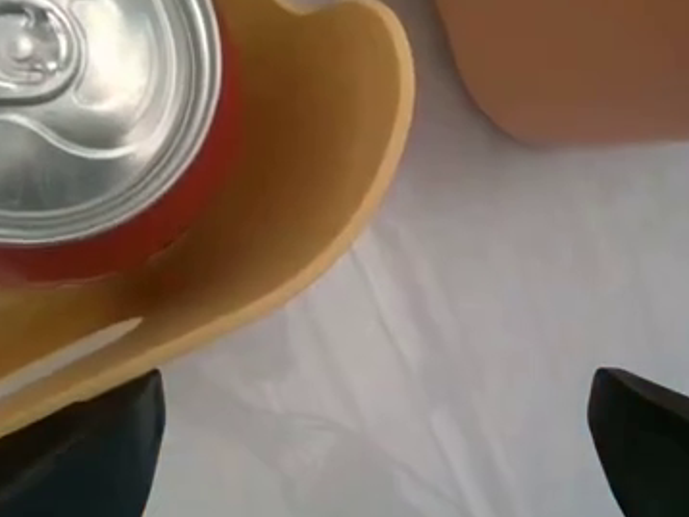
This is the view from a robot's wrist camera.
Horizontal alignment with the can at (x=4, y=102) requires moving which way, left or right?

That's left.

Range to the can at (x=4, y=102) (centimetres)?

I'd estimate 9.3cm.

